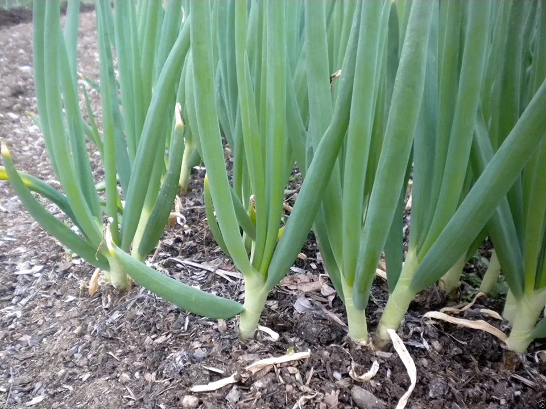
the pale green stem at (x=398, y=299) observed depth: 36 cm.
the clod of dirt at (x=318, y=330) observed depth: 38 cm.
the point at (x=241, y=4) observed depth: 33 cm.
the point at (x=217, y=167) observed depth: 32 cm.
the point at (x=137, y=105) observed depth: 41 cm.
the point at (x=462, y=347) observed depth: 38 cm.
